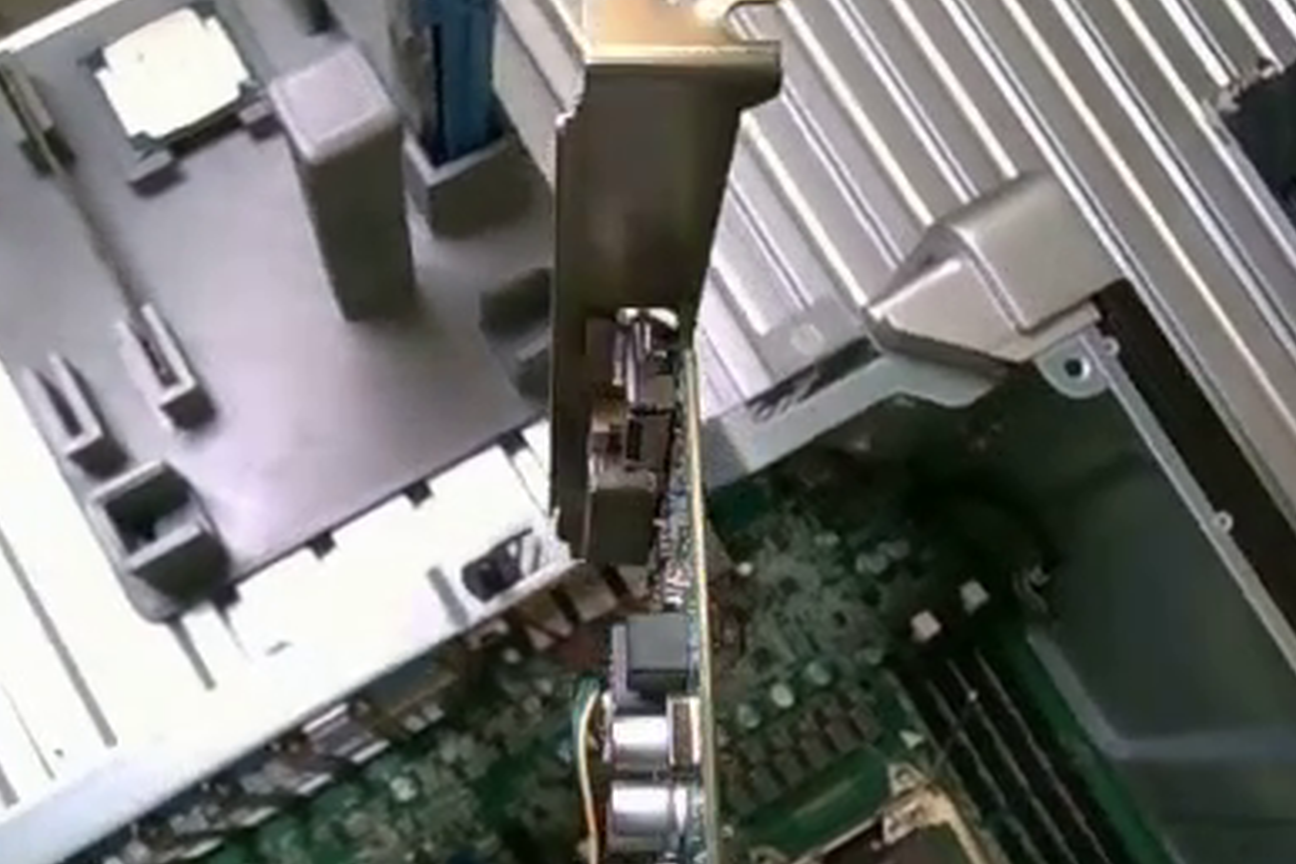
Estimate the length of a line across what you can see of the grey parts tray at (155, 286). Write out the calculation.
Actual size ~ 21.6 cm
Edge pixels: (126, 2), (391, 494)
Apparent size = sqrt((391 - 126)**2 + (494 - 2)**2) = 559 px
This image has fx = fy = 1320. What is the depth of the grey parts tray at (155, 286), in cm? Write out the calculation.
Distance = focal length * actual size / apparent size = 1320 * 21.6 / 559 = 51.0 cm
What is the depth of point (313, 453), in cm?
47.3
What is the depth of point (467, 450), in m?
0.48
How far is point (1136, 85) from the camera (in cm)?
51.2
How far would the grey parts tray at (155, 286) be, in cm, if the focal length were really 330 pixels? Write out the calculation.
Distance = focal length * actual size / apparent size = 330 * 21.6 / 559 = 12.8 cm
